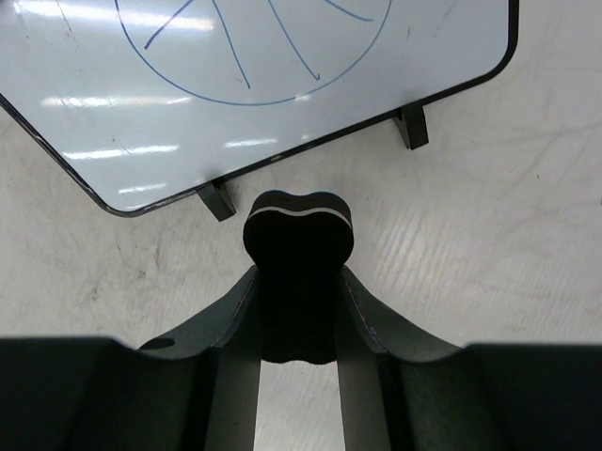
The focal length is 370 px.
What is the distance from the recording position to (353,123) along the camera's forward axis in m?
0.260

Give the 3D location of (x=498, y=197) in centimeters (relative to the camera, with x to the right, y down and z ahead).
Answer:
(14.1, -2.4, 26.2)

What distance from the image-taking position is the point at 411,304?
27.7 cm

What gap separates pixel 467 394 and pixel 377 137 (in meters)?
0.255

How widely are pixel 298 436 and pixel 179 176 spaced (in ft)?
0.754

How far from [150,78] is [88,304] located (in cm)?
20.9

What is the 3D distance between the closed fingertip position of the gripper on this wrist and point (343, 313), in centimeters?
5.7

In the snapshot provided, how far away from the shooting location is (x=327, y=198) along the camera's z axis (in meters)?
0.145

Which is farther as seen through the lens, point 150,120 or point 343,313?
point 150,120

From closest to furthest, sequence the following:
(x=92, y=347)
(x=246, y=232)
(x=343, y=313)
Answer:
1. (x=92, y=347)
2. (x=343, y=313)
3. (x=246, y=232)

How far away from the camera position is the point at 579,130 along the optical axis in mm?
251

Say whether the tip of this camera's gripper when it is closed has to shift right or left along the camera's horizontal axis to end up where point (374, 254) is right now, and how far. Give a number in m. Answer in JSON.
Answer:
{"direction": "right", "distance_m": 0.056}

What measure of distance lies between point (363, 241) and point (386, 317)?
18.9 cm

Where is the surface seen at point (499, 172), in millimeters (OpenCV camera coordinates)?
(141, -42, 260)

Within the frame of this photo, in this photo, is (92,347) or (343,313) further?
(343,313)

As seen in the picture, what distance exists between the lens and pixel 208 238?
301 millimetres

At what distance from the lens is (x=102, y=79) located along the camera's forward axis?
0.220m

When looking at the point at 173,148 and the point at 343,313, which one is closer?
the point at 343,313

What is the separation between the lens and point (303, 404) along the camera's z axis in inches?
11.57

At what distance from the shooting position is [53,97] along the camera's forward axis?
0.728ft

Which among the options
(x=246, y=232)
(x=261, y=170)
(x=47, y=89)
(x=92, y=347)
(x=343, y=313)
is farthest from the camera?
(x=261, y=170)

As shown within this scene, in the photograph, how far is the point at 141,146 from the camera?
9.88 inches

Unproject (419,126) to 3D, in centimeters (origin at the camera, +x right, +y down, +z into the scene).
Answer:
(8.0, -7.1, 25.0)

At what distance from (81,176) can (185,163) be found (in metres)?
0.073

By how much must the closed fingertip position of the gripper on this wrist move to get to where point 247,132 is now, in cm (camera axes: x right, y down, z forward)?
(-3.7, -8.7, 10.7)

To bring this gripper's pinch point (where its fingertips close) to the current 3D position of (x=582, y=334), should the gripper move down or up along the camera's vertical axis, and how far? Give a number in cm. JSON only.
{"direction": "down", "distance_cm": 5.8}

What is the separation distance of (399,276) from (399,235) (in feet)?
0.103
